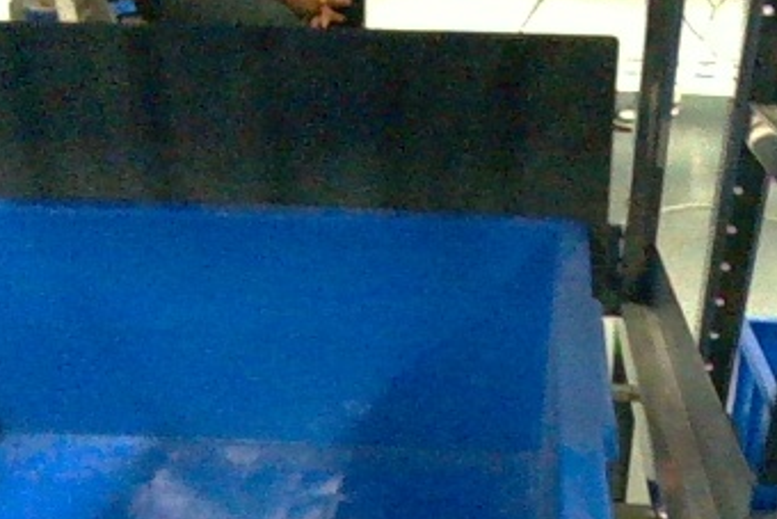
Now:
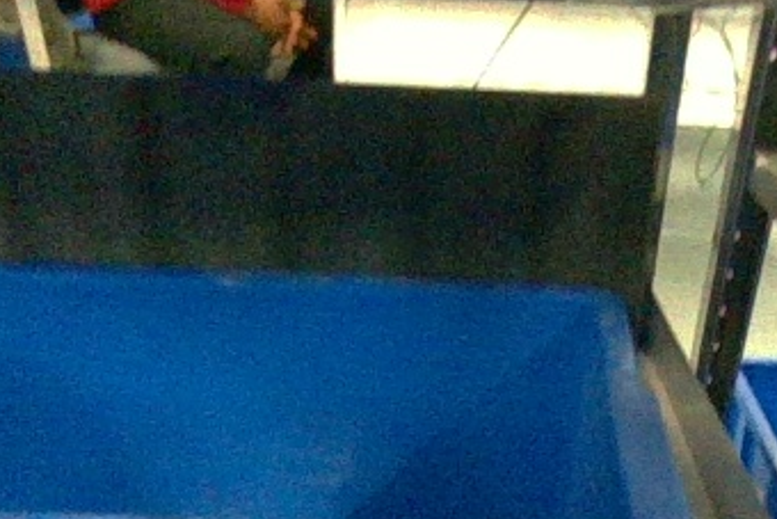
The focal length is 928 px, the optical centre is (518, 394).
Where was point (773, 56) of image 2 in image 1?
[766, 14]
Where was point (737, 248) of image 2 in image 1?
[735, 203]
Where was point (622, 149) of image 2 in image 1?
[586, 86]
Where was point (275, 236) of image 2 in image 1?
[268, 172]
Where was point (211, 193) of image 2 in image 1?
[209, 132]
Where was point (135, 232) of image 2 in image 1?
[142, 169]
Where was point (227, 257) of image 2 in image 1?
[225, 192]
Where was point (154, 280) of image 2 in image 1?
[158, 212]
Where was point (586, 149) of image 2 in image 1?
[551, 86]
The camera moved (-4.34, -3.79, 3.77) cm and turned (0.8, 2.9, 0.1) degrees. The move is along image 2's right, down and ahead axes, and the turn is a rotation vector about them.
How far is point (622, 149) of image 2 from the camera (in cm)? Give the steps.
Same point in image 1: (586, 86)
Lens distortion: small
Without the rotation = (586, 86) rotated by (-0.8, -2.9, -0.1) degrees = (538, 101)
Parallax in x = 538 - 622 = -84 px
Pixels from centre = 538 - 518 = 20 px
Depth = (focal length * move right - pixels from centre * move ahead) / parallax = (928 * (-4.34) - 20 * 3.77) / (-84) = (-4027.52 - 75.4) / (-84) = -4102.92 / (-84) = 48.8 cm
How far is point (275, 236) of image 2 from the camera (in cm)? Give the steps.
Same point in image 1: (268, 172)
Lens distortion: small
Without the rotation = (268, 172) rotated by (-0.8, -2.9, -0.1) degrees = (217, 183)
Parallax in x = 217 - 275 = -58 px
Pixels from centre = 217 - 518 = -301 px
Depth = (focal length * move right - pixels from centre * move ahead) / parallax = (928 * (-4.34) - (-301) * 3.77) / (-58) = (-4027.52 - (-1134.77)) / (-58) = -2892.75 / (-58) = 49.9 cm
